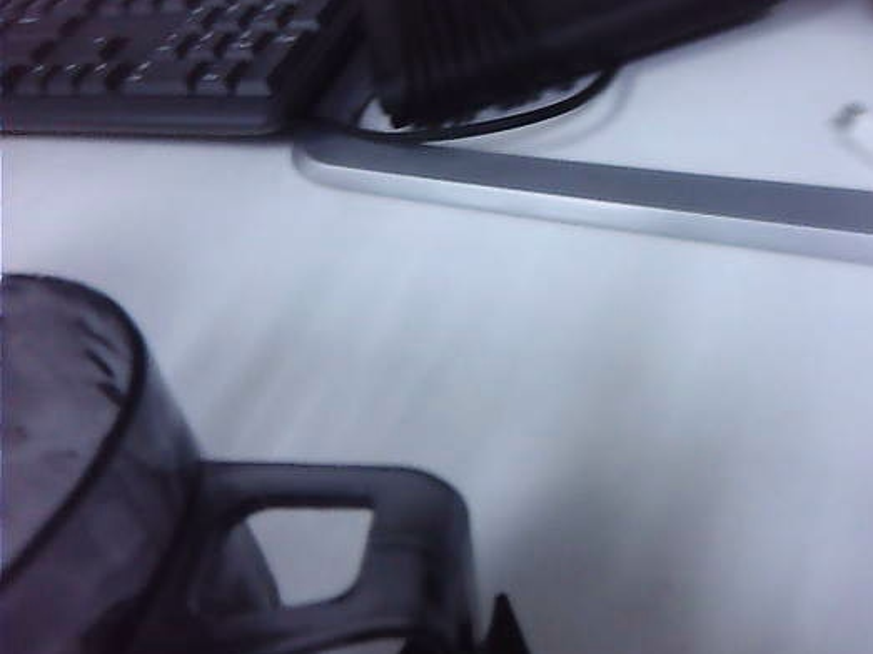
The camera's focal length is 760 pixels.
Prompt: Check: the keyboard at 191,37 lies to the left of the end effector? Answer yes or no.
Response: Yes

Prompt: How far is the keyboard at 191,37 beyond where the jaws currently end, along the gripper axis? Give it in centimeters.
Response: 26.5 centimeters

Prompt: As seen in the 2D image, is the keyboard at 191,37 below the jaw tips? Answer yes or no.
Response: No

